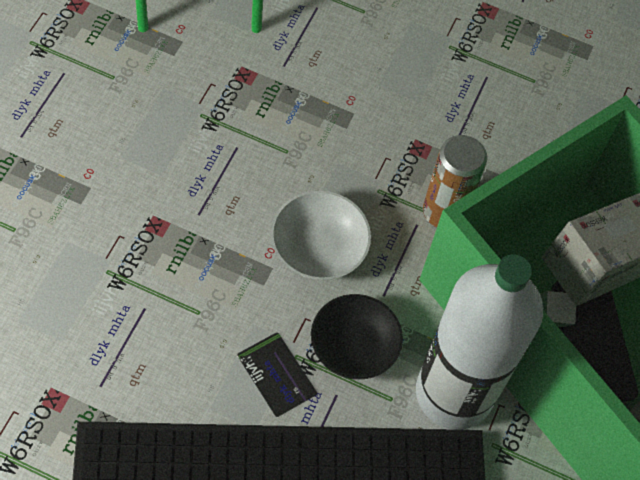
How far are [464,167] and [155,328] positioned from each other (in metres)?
0.385

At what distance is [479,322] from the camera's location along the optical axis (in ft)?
3.776

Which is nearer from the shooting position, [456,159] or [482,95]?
[456,159]

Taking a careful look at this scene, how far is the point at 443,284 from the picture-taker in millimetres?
1394

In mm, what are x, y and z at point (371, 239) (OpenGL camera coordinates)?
(60, 1, -1466)

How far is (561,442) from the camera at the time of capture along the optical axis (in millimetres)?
1346

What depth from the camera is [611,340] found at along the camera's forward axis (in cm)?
138.1

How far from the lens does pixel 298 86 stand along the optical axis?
1.556 metres

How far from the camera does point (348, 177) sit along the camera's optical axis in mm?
1502

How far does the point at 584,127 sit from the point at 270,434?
1.551ft

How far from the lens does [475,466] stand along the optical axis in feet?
4.369

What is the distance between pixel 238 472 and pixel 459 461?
23.6 cm

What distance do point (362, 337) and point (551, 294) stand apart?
0.707 ft

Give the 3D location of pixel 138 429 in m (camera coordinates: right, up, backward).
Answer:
(-0.192, -0.201, -1.326)

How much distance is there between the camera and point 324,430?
1341 millimetres

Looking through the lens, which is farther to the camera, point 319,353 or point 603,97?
point 603,97
